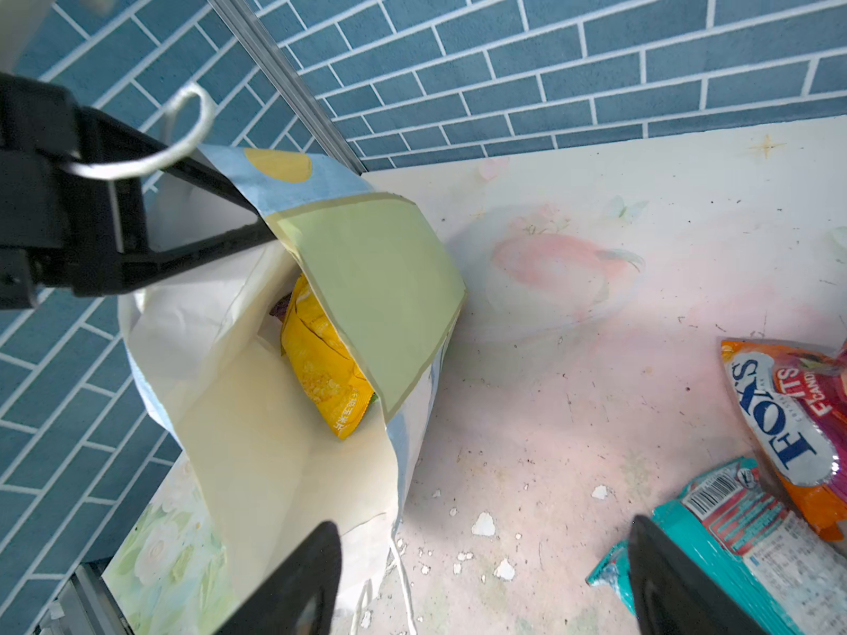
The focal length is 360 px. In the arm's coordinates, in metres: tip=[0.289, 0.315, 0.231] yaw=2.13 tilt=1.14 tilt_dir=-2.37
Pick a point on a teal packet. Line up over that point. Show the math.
Teal packet: pixel (795, 585)
Going straight down, the gripper lands at: (594, 577)
Gap right in the picture ≈ 0.106 m
Gap up in the picture ≈ -0.006 m
Picture right, in the arm's axes = (cos(yaw), sin(yaw)) = (cos(2.13), sin(2.13)) = (-0.531, 0.848)
Picture up, in the arm's axes = (-sin(yaw), cos(yaw)) = (-0.848, -0.531)
Move = gap right × picture right + gap up × picture up = 0.106 × (-0.531, 0.848) + (-0.006) × (-0.848, -0.531) = (-0.051, 0.093) m
New position = tip + move = (0.289, 0.315) + (-0.051, 0.093) = (0.238, 0.408) m
Length of the move = √((-0.051)² + 0.093²) = 0.106 m
Lined up before the move (within 0.02 m)? 0.106 ≥ 0.02, so no
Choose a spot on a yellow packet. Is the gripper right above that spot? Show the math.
Yellow packet: pixel (336, 387)
Going straight down, the gripper lands at: (594, 577)
Gap right in the picture ≈ -0.199 m
Gap up in the picture ≈ 0.144 m
Picture right, in the arm's axes = (cos(yaw), sin(yaw)) = (cos(2.13), sin(2.13)) = (-0.531, 0.848)
Picture up, in the arm's axes = (-sin(yaw), cos(yaw)) = (-0.848, -0.531)
Move = gap right × picture right + gap up × picture up = -0.199 × (-0.531, 0.848) + 0.144 × (-0.848, -0.531) = (-0.016, -0.245) m
New position = tip + move = (0.289, 0.315) + (-0.016, -0.245) = (0.273, 0.070) m
Length of the move = √((-0.016)² + (-0.245)²) = 0.246 m
Lined up (within 0.02 m)? 0.246 ≥ 0.02, so no
